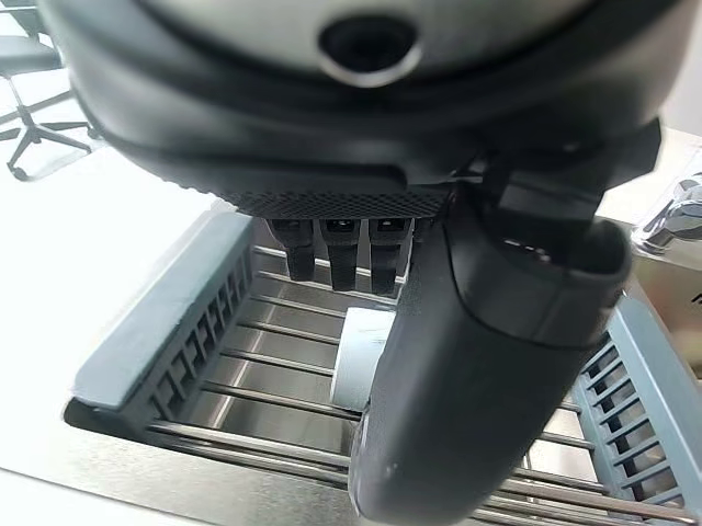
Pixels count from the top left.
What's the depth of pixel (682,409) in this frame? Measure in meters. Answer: 0.211 meters.
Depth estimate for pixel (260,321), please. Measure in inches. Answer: 10.4 inches.
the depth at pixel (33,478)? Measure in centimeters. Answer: 12.9 centimeters.
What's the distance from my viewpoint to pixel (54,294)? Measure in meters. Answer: 0.186 meters.
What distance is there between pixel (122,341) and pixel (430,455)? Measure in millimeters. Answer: 175 millimeters.
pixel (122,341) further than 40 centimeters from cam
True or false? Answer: False.
